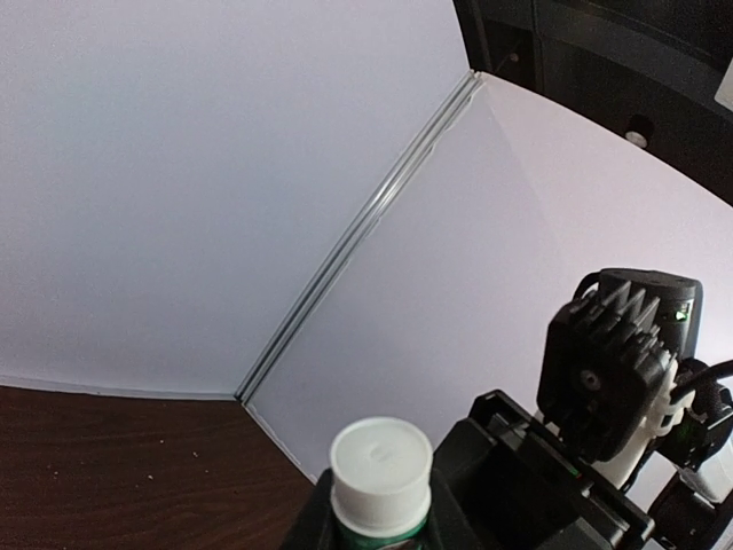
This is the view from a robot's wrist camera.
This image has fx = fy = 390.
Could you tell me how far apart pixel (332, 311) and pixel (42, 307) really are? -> 0.565 meters
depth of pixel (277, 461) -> 0.668 meters
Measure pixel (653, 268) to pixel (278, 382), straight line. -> 0.813 meters
